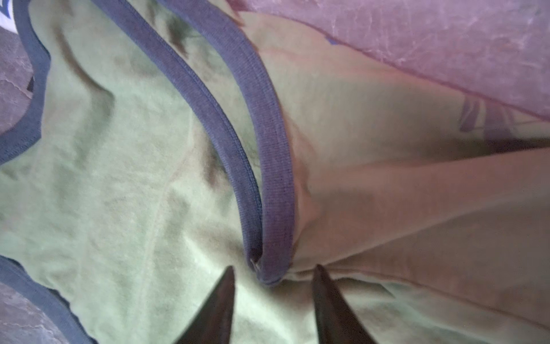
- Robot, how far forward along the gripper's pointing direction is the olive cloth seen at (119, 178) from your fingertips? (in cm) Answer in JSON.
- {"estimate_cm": 5.6}
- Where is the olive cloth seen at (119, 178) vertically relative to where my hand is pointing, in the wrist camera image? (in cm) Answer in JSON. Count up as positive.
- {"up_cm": 2.1}
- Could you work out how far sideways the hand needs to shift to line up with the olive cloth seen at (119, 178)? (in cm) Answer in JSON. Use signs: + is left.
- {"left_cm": 10.4}
